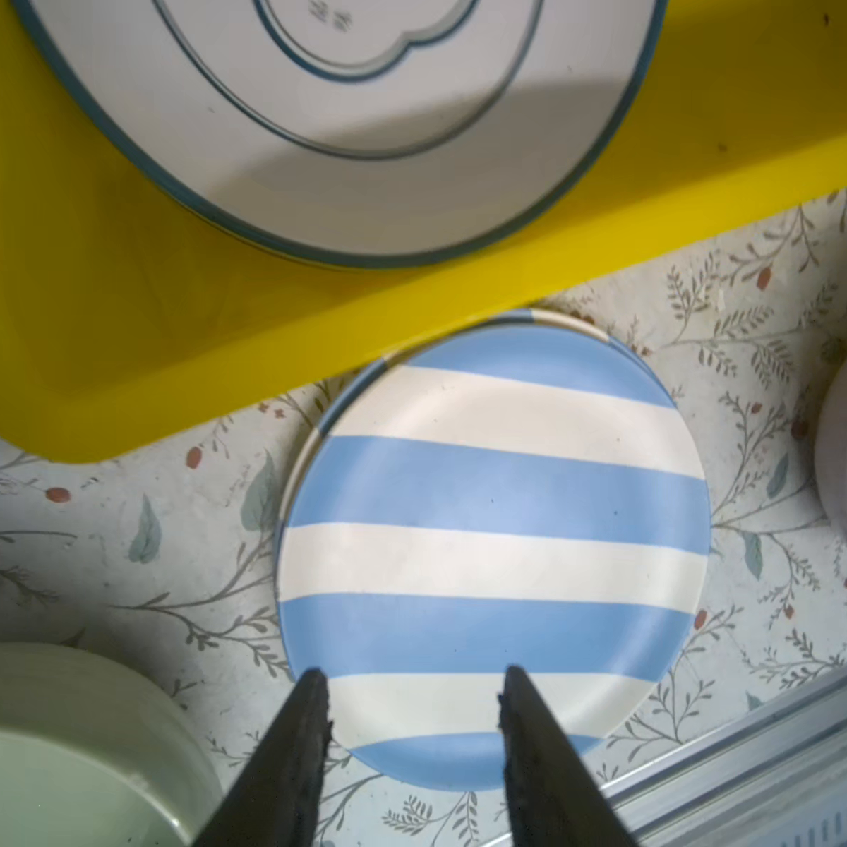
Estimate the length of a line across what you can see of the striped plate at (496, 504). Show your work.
Real size ≈ 20.0 cm
Edge pixels: (283, 632), (703, 475)
Size in the image = √((703 - 283)² + (632 - 475)²) = 448 px
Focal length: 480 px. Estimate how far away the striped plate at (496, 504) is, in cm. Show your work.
Distance = focal length · real size / size in the image = 480 · 20.0 / 448 = 21.4 cm
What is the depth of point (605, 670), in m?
0.24
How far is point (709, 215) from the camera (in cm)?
11.1
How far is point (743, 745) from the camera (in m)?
0.28
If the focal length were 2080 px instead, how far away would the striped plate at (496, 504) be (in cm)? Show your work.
Distance = focal length · real size / size in the image = 2080 · 20.0 / 448 = 92.9 cm
